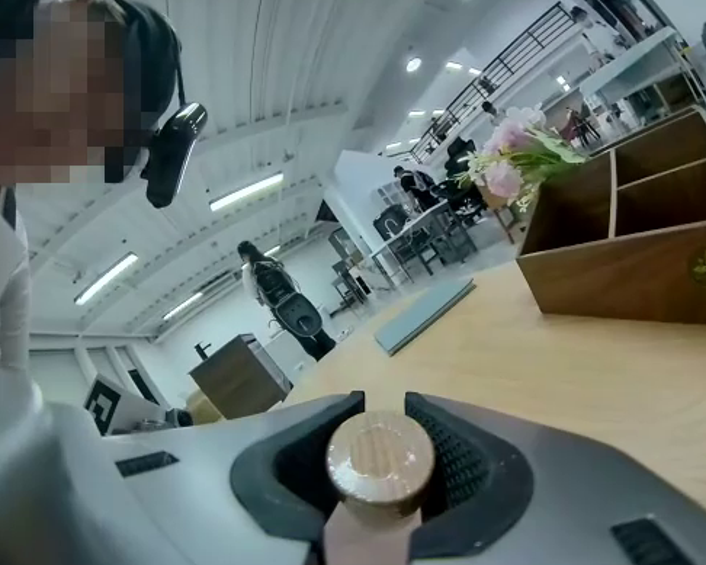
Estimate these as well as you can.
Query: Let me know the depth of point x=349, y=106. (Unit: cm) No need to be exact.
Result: 271 centimetres
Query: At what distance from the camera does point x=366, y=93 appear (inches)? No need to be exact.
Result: 99 inches
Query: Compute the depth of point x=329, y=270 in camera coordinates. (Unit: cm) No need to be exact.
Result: 513 centimetres
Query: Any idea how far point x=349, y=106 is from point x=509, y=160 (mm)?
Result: 3519 millimetres
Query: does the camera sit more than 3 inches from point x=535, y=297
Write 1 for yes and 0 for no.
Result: 1
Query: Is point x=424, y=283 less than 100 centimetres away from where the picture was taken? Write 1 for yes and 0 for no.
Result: 0
